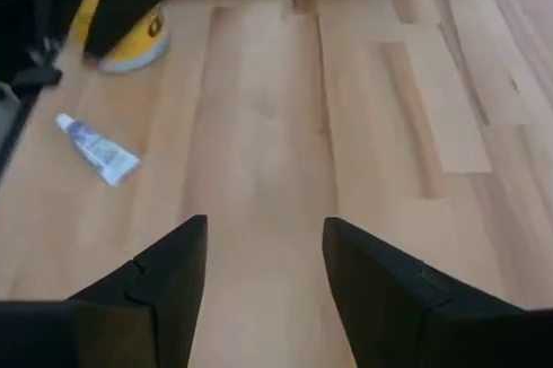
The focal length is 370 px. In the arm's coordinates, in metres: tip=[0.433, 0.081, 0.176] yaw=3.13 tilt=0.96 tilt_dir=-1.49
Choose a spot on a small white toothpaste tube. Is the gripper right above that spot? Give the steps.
Small white toothpaste tube: at (114, 163)
Where the gripper would land: (285, 338)
Gap right in the picture ≈ -0.158 m
Gap up in the picture ≈ 0.159 m
Picture right, in the arm's axes = (cos(yaw), sin(yaw)) = (cos(3.13), sin(3.13)) = (-1.000, 0.012)
Picture up, in the arm's axes = (-sin(yaw), cos(yaw)) = (-0.012, -1.000)
Move = gap right × picture right + gap up × picture up = -0.158 × (-1.000, 0.012) + 0.159 × (-0.012, -1.000) = (0.156, -0.161) m
Target = tip + move = (0.433, 0.081) + (0.156, -0.161) = (0.589, -0.080) m
Length of the move = √(0.156² + (-0.161)²) = 0.224 m
Lined up (within 0.02 m)? 0.224 ≥ 0.02, so no
